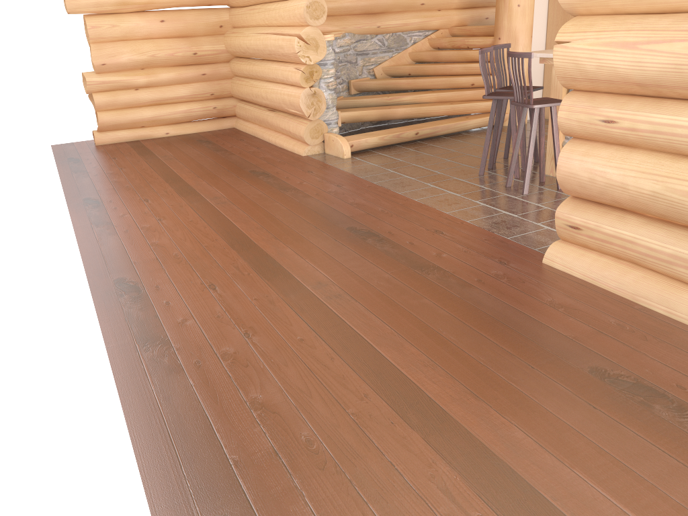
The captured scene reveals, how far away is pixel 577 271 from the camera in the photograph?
4000 mm

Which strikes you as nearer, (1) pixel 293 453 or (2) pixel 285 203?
(1) pixel 293 453

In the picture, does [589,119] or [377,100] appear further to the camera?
[377,100]

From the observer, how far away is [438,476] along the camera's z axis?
2361mm

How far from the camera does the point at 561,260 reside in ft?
13.5

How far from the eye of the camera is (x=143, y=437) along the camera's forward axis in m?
2.69

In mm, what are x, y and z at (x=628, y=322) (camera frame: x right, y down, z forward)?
(1623, 370, 3399)

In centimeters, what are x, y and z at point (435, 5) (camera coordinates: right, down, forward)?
(147, -405, 953)

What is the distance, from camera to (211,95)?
10.3m

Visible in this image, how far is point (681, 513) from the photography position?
212 cm

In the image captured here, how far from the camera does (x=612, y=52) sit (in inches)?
136

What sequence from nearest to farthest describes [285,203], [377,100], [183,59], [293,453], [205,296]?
[293,453]
[205,296]
[285,203]
[377,100]
[183,59]

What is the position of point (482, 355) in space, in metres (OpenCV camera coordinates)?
(0.74, 0.52, 3.17)

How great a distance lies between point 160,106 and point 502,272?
7.64m

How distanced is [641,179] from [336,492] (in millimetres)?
2509

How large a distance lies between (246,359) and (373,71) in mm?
7263

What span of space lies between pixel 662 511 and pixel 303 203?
437cm

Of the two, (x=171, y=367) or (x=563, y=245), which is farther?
(x=563, y=245)

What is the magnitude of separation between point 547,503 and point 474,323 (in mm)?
1394

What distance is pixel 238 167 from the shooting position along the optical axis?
7.62 m

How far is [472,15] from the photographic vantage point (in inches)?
389

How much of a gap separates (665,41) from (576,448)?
220 cm

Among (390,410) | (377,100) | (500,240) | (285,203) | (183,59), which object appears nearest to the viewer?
(390,410)
